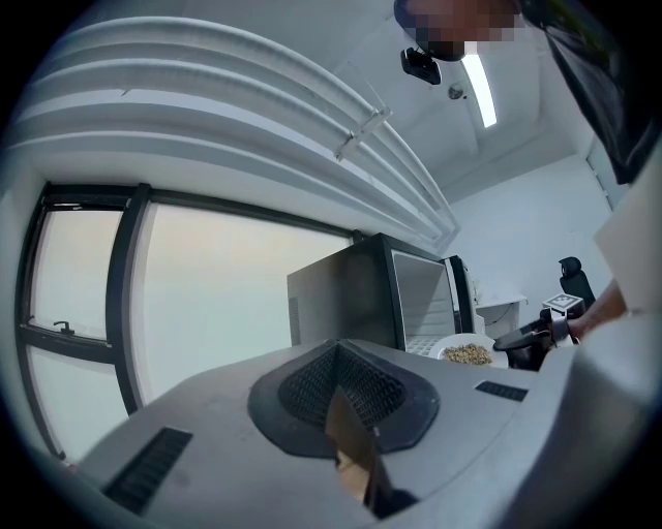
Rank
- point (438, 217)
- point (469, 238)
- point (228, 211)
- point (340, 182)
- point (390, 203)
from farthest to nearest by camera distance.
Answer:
point (469, 238), point (438, 217), point (390, 203), point (340, 182), point (228, 211)

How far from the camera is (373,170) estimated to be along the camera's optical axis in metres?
1.025

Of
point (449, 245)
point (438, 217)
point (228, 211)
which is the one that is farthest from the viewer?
point (449, 245)

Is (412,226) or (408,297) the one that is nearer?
(408,297)

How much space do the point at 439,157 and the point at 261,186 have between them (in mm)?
2829

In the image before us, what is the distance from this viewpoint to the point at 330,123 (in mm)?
668

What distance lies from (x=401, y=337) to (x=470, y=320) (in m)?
0.407

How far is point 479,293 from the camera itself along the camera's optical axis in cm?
181.1

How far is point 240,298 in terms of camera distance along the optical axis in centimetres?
80.1

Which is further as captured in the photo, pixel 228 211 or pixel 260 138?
pixel 228 211

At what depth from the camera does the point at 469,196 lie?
2.075 metres

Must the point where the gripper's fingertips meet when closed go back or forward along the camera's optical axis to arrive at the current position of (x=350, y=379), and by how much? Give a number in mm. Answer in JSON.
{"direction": "back", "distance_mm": 20}

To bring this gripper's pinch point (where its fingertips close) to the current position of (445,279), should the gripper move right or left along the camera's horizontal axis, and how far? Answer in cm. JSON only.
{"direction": "right", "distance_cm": 36.1}

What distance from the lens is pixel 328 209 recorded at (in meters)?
1.124

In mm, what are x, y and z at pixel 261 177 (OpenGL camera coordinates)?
(-387, 465, -726)

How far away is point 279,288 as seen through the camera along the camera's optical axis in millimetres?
964

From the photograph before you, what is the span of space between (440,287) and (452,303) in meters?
0.067

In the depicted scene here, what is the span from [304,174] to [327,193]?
0.202 metres

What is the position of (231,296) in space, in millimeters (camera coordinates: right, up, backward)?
(-572, -176, -773)

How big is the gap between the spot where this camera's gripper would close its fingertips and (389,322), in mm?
114

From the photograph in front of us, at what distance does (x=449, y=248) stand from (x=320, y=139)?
2.709 metres

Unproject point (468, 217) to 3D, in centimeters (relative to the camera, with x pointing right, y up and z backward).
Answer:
(226.2, 79.7, -211.3)

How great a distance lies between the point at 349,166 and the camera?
1.010 m

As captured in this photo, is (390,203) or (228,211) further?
(390,203)

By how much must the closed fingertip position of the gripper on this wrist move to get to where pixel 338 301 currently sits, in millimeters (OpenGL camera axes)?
(1, -13, -168)

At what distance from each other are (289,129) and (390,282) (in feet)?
3.104

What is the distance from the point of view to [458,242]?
2.251 metres
